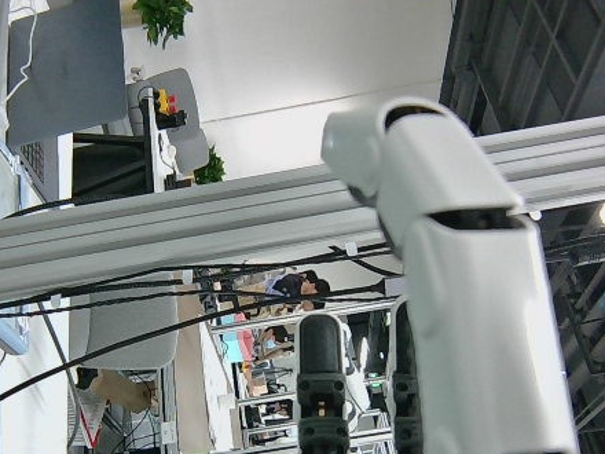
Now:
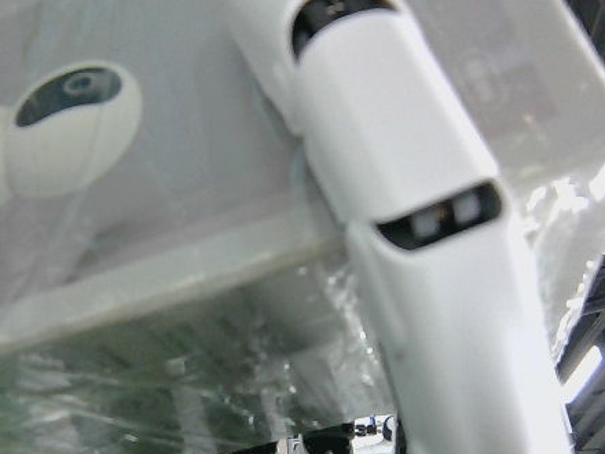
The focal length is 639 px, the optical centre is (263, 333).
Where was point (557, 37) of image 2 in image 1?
out of view
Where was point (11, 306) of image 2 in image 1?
out of view
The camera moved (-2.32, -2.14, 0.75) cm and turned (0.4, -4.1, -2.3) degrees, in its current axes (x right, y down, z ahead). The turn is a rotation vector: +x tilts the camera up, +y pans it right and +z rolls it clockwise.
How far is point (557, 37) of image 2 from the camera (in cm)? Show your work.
Match in image 1: out of view, so can't triangulate
Estimated depth: about 9.0 cm
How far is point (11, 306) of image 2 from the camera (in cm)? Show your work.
Match in image 1: out of view, so can't triangulate
Estimated depth: about 10.0 cm
